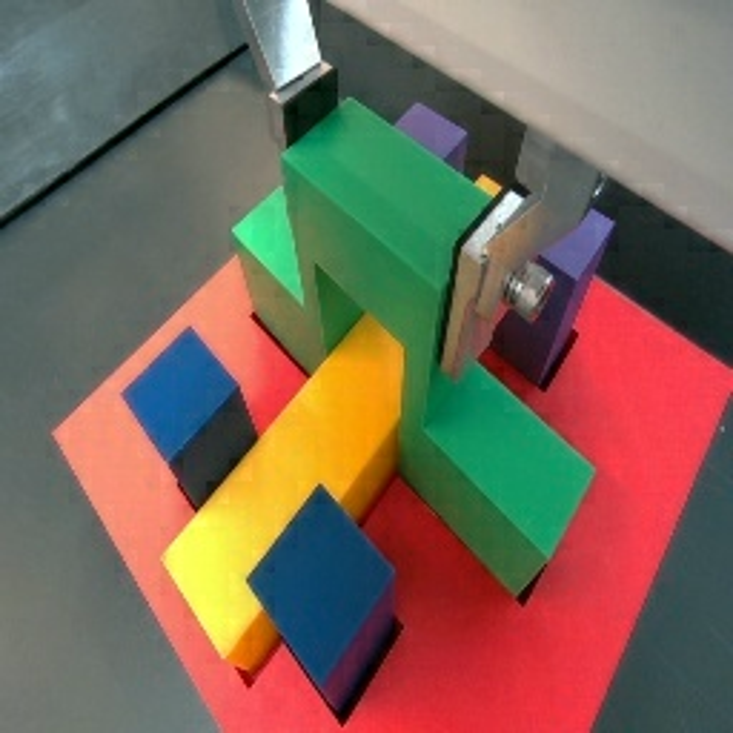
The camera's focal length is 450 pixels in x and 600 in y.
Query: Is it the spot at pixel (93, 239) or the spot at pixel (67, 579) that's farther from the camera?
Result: The spot at pixel (93, 239) is more distant.
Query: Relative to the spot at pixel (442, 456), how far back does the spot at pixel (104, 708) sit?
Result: Just about 5.1 cm.
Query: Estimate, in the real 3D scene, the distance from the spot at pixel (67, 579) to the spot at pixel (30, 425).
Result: Roughly 8.7 cm in a straight line.
